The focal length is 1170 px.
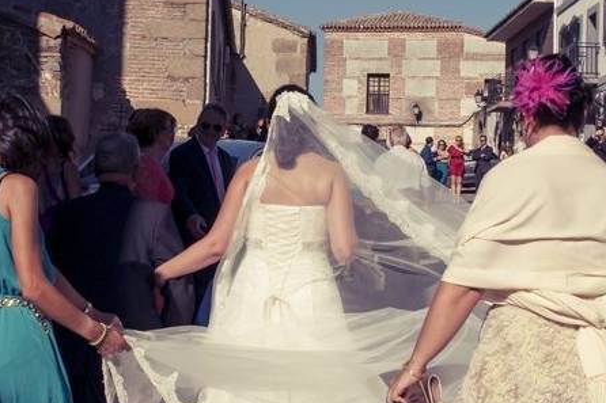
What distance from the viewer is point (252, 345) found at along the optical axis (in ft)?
15.2

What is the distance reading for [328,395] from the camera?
4.30 m

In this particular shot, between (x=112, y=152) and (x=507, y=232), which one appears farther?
(x=112, y=152)

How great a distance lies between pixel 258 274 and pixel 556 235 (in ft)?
5.58

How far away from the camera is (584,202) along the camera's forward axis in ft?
11.3

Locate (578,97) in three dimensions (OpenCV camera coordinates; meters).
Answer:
(0.84, -0.32, 3.59)

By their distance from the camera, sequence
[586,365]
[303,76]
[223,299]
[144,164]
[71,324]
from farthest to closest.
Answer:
[303,76] > [144,164] > [223,299] > [71,324] > [586,365]

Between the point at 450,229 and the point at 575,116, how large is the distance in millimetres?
1362

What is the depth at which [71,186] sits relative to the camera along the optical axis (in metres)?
6.08

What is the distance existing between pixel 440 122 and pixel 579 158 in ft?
195

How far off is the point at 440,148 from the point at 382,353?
35349mm

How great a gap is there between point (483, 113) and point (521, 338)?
55013mm

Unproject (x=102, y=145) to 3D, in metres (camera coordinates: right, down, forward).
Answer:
(-0.87, -0.24, 5.10)

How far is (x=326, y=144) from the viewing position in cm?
495

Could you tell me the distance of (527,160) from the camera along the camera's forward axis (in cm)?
348

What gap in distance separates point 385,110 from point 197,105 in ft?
139

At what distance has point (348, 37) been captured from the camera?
6380 cm

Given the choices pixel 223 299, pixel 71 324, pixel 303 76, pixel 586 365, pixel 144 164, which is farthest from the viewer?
pixel 303 76

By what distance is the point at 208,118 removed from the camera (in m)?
8.15

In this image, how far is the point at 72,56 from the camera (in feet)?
64.1

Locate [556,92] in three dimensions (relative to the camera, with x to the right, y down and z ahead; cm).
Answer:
(76, -33, 354)

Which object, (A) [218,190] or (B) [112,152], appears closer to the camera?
(B) [112,152]

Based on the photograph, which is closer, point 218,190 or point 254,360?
point 254,360
